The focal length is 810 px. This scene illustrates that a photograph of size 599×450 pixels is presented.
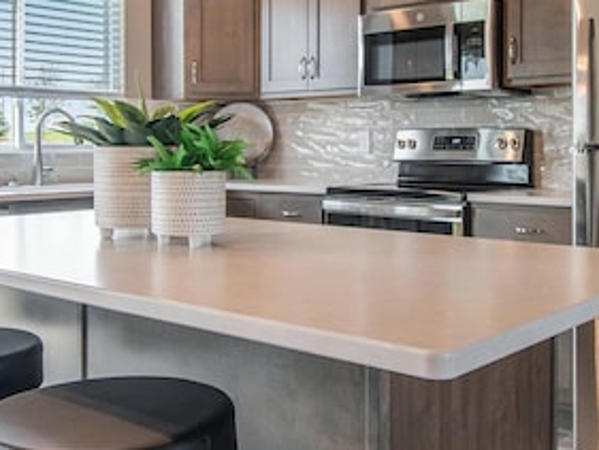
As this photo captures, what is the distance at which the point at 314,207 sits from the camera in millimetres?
3970

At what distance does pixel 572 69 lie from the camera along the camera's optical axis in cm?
304

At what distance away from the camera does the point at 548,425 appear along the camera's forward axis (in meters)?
1.71

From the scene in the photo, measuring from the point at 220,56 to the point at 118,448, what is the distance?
3.59 metres

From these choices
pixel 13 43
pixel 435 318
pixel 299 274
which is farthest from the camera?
pixel 13 43

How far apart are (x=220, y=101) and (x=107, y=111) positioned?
9.28 feet

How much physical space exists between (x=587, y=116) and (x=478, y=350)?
7.12 feet

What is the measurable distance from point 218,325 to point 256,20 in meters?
3.62

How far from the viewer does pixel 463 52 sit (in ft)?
11.8

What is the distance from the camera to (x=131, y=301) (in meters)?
1.20

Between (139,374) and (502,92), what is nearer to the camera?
(139,374)

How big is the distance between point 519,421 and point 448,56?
2344 mm

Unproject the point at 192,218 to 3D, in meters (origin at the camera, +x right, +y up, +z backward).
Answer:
(-0.23, 0.02, -1.74)

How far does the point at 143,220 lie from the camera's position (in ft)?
6.21

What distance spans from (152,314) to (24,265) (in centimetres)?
42

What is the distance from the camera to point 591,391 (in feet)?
9.54

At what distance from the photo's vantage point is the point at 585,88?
9.32ft

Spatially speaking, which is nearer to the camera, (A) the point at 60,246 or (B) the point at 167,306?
(B) the point at 167,306

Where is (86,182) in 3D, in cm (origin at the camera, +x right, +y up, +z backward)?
(-117, 24, -449)

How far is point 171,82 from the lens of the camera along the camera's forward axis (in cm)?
459

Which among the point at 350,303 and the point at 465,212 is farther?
the point at 465,212

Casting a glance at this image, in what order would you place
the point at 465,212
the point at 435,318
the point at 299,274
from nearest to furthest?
1. the point at 435,318
2. the point at 299,274
3. the point at 465,212

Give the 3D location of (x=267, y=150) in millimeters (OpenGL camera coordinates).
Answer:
(-192, 456, -4882)
